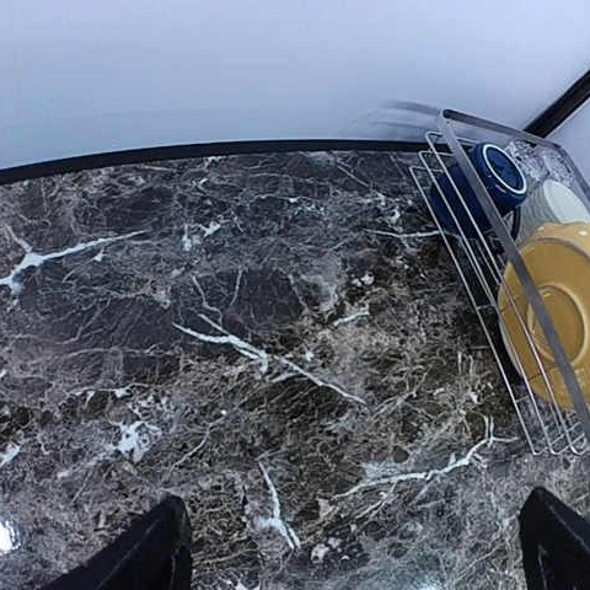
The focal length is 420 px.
[request] Homework: in the wrist camera image, how far above or below the gripper axis is the dark navy mug? (in centimeters)
[reply] Approximately 3.8 cm up.
[request] How far left or right of the fingertips is the dark navy mug? (in centimeters)
[reply] Just about 15.9 cm to the right.
[request] Estimate how far from the lens the rack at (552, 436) is. (in centimeters)
[reply] It's 44.7 cm away.
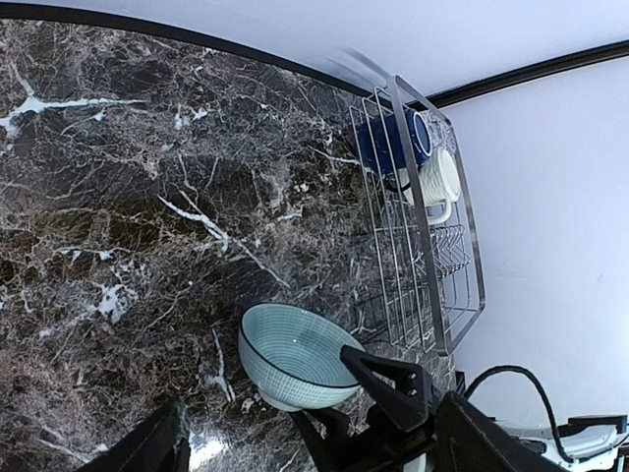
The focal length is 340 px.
[request] Homework: in the wrist camera image, how far above or below the gripper axis is the dark navy mug? (in centimeters)
[reply] Approximately 2.0 cm up.
[request] How far left or right of the fingertips is the dark navy mug? (in centimeters)
[reply] Just about 16.1 cm to the right.
[request] Estimate how far from the lens the dark navy mug is. (in centimeters)
[reply] It's 44.9 cm away.
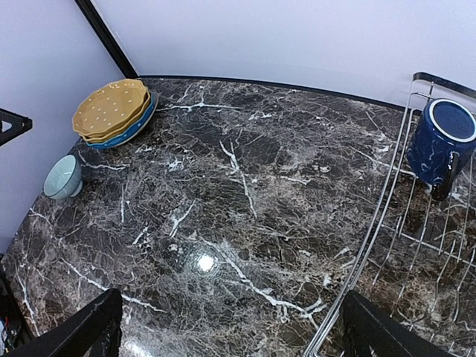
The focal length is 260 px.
[request] Homework: in the wrist camera image, how far above or below the gripper axis is the dark navy mug? (in centimeters)
[reply] Approximately 2.6 cm up.
[request] How far left or right of the fingertips is the rack at (413, 268)? (in centimeters)
[reply] Just about 22.9 cm to the right.
[request] Estimate how far from the lens the rack at (413, 268) is. (in centimeters)
[reply] It's 24.9 cm away.
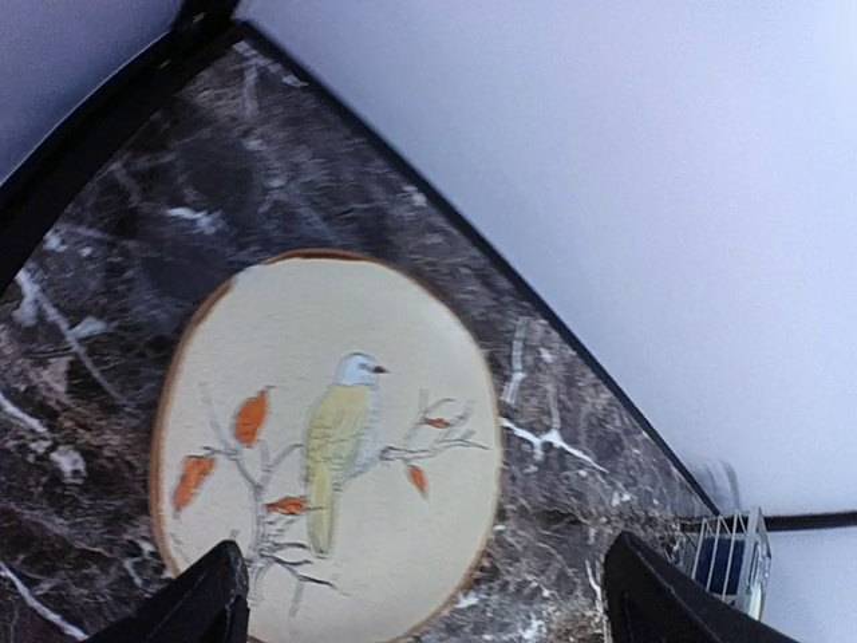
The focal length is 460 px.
[request] How far left or right of the fingertips is the bird plate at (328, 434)? (in centimeters)
[reply] Just about 4.6 cm to the left.
[request] Estimate how far from the lens the bird plate is. (in centimeters)
[reply] It's 21.4 cm away.
